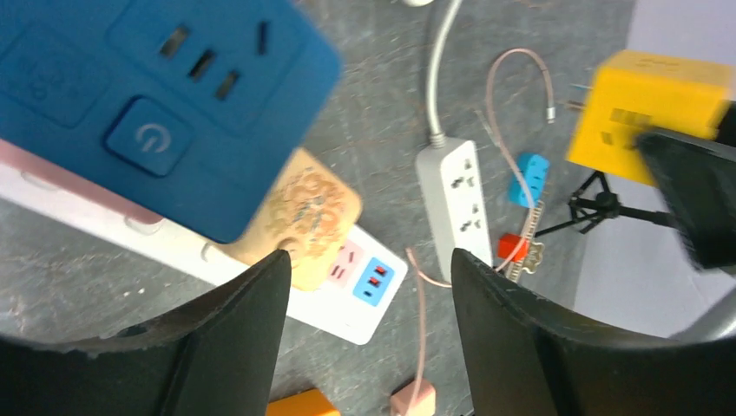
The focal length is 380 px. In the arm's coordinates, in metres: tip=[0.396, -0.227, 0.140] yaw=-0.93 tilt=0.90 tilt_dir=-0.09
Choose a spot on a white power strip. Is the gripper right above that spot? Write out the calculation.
White power strip: pixel (448, 171)
Spot straight below the gripper: (316, 233)
Gap right in the image ~ 0.171 m
Gap up in the image ~ 0.005 m
Image right, in the arm's axes = (cos(yaw), sin(yaw)) = (cos(-0.93), sin(-0.93)) = (0.598, -0.802)
Image up, in the arm's axes = (-sin(yaw), cos(yaw)) = (0.802, 0.598)
Move = gap right * image right + gap up * image up = 0.171 * (0.598, -0.802) + 0.005 * (0.802, 0.598) = (0.106, -0.134) m
Target = tip + move = (0.396, -0.227) + (0.106, -0.134) = (0.502, -0.361) m
Length of the move = sqrt(0.106**2 + (-0.134)**2) = 0.171 m
Lined up (within 0.02 m)? 0.171 >= 0.02, so no
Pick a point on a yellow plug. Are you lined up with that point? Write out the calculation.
Yellow plug: pixel (655, 90)
Spot straight below the gripper: (316, 233)
Gap right in the image ~ 0.150 m
Gap up in the image ~ 0.065 m
Image right, in the arm's axes = (cos(yaw), sin(yaw)) = (cos(-0.93), sin(-0.93)) = (0.598, -0.802)
Image up, in the arm's axes = (-sin(yaw), cos(yaw)) = (0.802, 0.598)
Move = gap right * image right + gap up * image up = 0.150 * (0.598, -0.802) + 0.065 * (0.802, 0.598) = (0.142, -0.081) m
Target = tip + move = (0.396, -0.227) + (0.142, -0.081) = (0.538, -0.308) m
Length of the move = sqrt(0.142**2 + (-0.081)**2) = 0.163 m
Lined up (within 0.02 m)? 0.163 >= 0.02, so no
